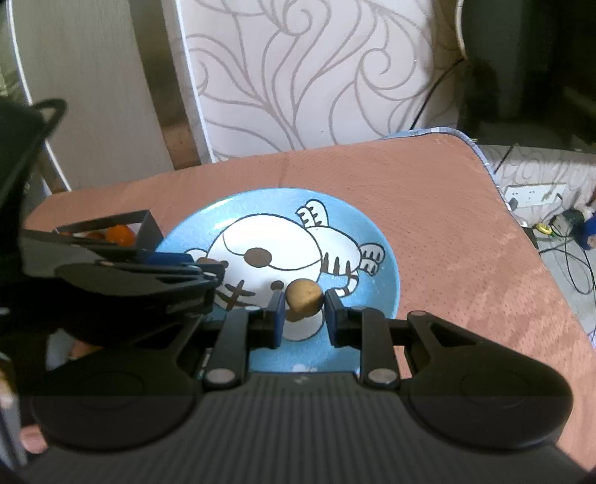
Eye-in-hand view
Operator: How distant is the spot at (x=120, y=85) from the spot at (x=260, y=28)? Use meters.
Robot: 0.245 m
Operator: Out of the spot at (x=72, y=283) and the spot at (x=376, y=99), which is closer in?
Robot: the spot at (x=72, y=283)
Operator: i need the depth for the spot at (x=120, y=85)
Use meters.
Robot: 0.330 m
